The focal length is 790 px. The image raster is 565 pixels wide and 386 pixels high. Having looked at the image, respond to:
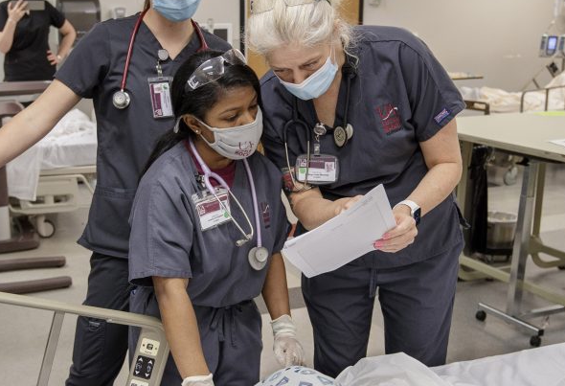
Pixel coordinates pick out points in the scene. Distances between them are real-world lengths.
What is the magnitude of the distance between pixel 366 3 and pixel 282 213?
6.32 metres

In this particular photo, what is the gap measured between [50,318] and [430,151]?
2.34m

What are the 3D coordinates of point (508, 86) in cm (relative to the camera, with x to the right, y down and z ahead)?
(243, -114, 872)

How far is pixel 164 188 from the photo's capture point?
170cm

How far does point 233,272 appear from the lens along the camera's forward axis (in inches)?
69.6

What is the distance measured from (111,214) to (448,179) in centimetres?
84

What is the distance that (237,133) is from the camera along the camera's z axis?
1699 mm

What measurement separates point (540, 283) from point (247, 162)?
2.74 metres

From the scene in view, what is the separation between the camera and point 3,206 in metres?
4.33

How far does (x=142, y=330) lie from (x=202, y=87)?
56 cm

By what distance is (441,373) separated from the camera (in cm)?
208

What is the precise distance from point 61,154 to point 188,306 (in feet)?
9.95

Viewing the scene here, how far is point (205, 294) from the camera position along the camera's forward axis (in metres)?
1.76

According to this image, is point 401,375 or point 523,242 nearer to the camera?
point 401,375

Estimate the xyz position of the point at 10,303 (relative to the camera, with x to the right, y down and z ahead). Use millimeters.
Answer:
(-577, 233, 1643)

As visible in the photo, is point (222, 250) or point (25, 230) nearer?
point (222, 250)

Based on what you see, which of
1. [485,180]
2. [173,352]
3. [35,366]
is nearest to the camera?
[173,352]

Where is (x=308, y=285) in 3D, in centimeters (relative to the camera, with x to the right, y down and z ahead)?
(7, 25, 209)

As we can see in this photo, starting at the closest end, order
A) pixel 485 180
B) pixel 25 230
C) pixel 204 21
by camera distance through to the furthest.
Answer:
pixel 485 180 → pixel 25 230 → pixel 204 21

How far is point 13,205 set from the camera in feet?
15.3

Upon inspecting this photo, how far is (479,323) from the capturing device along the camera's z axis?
3610mm

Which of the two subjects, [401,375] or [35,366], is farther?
[35,366]

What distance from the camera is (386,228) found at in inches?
67.4
